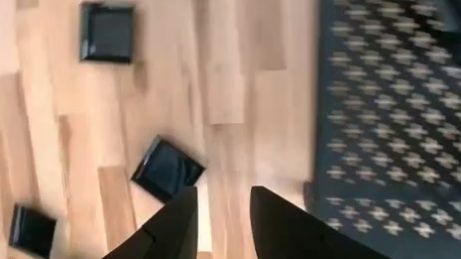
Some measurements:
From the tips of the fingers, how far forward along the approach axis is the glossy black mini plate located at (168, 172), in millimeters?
219 mm
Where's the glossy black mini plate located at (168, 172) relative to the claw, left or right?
left
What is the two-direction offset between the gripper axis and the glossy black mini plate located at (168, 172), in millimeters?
left by 43 mm, down by 96 mm
